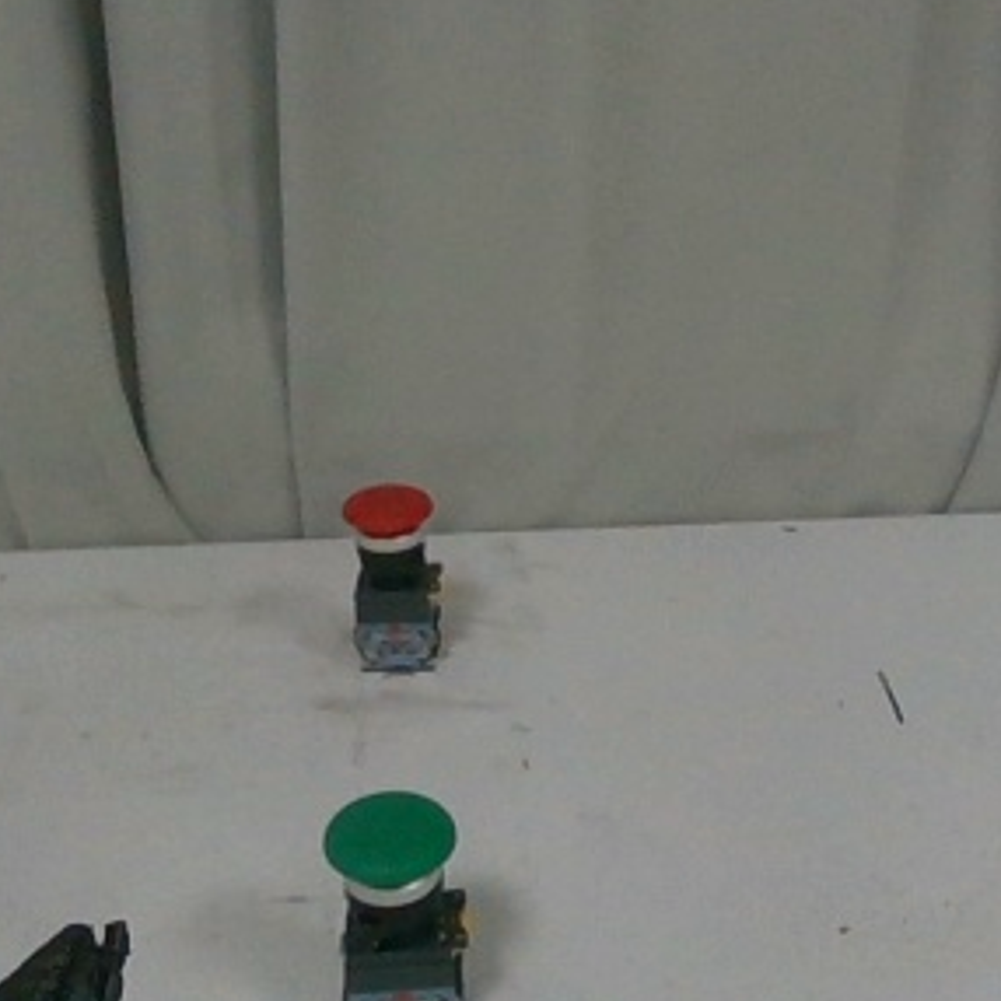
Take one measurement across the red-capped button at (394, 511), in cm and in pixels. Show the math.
Actual size ≈ 3.7 cm
Opposite edges: (344, 511), (432, 511)
Size in the image = 432 − 344 = 88 px
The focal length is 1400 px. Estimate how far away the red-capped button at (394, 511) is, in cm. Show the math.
Depth = focal length × actual size / size in the image = 1400 × 3.7 / 88 = 58.9 cm
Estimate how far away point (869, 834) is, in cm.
50.9
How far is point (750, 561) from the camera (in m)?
0.683
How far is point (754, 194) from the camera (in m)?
0.604
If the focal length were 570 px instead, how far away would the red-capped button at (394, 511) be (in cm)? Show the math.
Depth = focal length × actual size / size in the image = 570 × 3.7 / 88 = 24.0 cm
